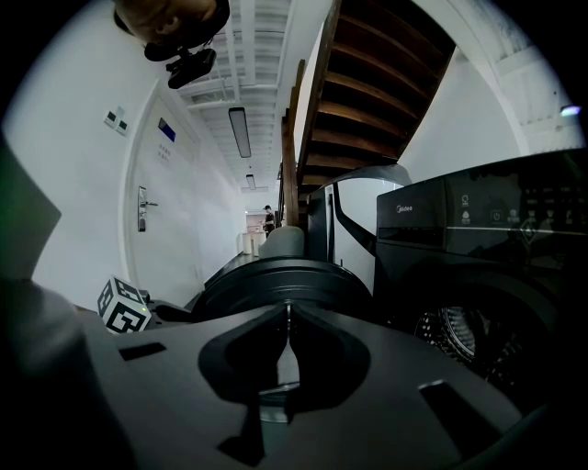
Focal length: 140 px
the spot at pixel (x=227, y=129) observed depth	1.89 meters
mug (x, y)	not in the image
